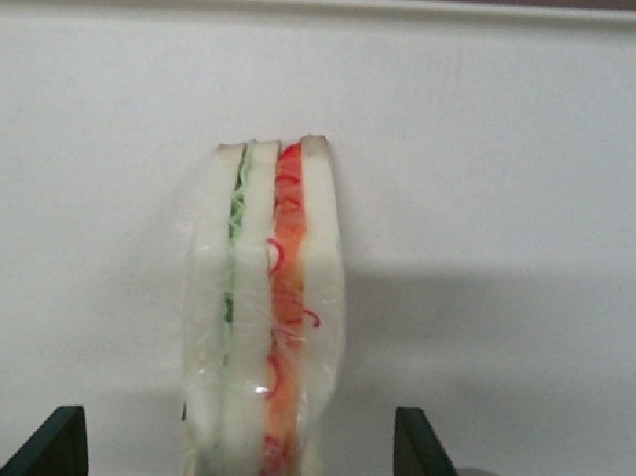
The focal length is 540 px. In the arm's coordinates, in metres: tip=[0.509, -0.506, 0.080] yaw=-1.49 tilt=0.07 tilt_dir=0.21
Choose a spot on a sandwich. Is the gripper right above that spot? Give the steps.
Sandwich: at (260, 348)
Where the gripper would land: (245, 416)
Error right in the picture ≈ 0.006 m
Error up in the picture ≈ 0.022 m
Picture right, in the arm's axes = (cos(yaw), sin(yaw)) = (cos(-1.49), sin(-1.49)) = (0.081, -0.997)
Picture up, in the arm's axes = (-sin(yaw), cos(yaw)) = (0.997, 0.081)
Move = error right × picture right + error up × picture up = 0.006 × (0.081, -0.997) + 0.022 × (0.997, 0.081) = (0.022, -0.004) m
Target = tip + move = (0.509, -0.506) + (0.022, -0.004) = (0.531, -0.510) m
Distance to move = √(0.022² + (-0.004)²) = 0.022 m
Lined up (within 0.02 m)? 0.022 ≥ 0.02, so no
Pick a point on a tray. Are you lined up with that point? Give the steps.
Tray: at (529, 183)
Where the gripper would land: (245, 416)
Error right in the picture ≈ 0.117 m
Error up in the picture ≈ 0.071 m
Picture right, in the arm's axes = (cos(yaw), sin(yaw)) = (cos(-1.49), sin(-1.49)) = (0.081, -0.997)
Picture up, in the arm's axes = (-sin(yaw), cos(yaw)) = (0.997, 0.081)
Move = error right × picture right + error up × picture up = 0.117 × (0.081, -0.997) + 0.071 × (0.997, 0.081) = (0.080, -0.111) m
Target = tip + move = (0.509, -0.506) + (0.080, -0.111) = (0.589, -0.617) m
Distance to move = √(0.080² + (-0.111)²) = 0.137 m
Lined up (within 0.02 m)? 0.137 ≥ 0.02, so no
